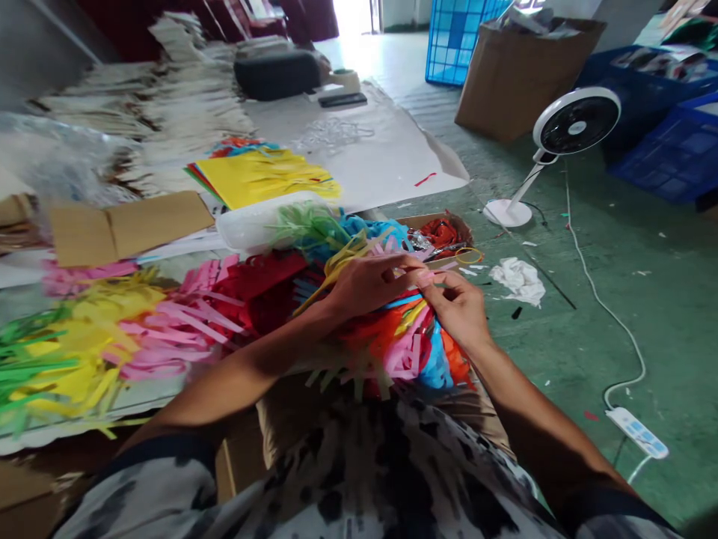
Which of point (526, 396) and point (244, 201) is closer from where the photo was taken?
point (526, 396)

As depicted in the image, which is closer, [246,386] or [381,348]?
[246,386]

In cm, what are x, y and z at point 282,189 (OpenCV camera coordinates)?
(-16.1, -22.7, 52.8)

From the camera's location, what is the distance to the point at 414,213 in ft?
4.907

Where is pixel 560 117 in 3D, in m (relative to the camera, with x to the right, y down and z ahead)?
(0.715, -0.712, 0.765)

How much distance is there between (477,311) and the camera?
10.99 inches

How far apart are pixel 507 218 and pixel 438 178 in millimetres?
1147

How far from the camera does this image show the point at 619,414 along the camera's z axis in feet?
2.743

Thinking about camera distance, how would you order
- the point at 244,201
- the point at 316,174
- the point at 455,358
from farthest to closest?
the point at 316,174 > the point at 244,201 > the point at 455,358

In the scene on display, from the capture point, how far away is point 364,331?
1.006ft

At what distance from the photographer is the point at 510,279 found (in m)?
0.347

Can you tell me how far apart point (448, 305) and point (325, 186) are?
1.439 ft

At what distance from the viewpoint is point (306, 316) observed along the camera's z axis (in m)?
0.268

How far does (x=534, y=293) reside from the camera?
1.106 ft

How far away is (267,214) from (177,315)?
260 millimetres

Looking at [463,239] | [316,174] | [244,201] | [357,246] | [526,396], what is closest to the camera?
[526,396]

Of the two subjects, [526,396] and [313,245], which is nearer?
[526,396]

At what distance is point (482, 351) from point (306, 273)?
29.2cm

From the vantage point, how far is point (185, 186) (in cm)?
54.6

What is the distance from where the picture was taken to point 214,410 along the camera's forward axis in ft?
0.824

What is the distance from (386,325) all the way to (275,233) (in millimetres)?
277

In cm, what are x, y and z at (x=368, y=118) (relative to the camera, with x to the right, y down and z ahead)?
(3.3, -61.4, 72.8)

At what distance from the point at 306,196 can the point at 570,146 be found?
3.745ft
